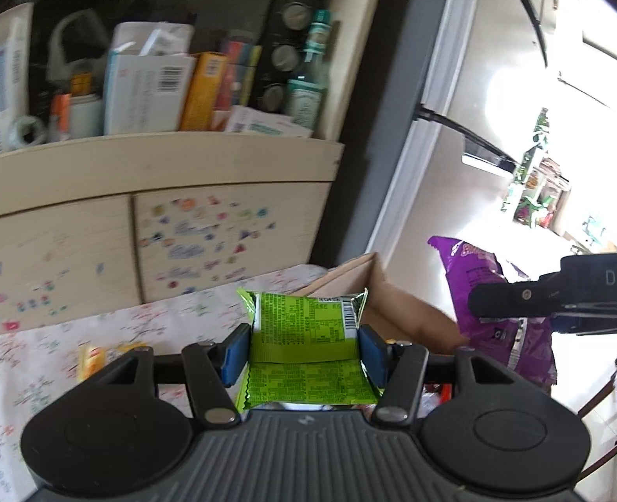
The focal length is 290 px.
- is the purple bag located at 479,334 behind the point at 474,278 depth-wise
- No
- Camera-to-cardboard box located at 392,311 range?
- 0.369 m
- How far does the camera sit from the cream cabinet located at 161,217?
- 0.282 m
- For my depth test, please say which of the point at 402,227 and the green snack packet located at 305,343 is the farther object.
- The point at 402,227
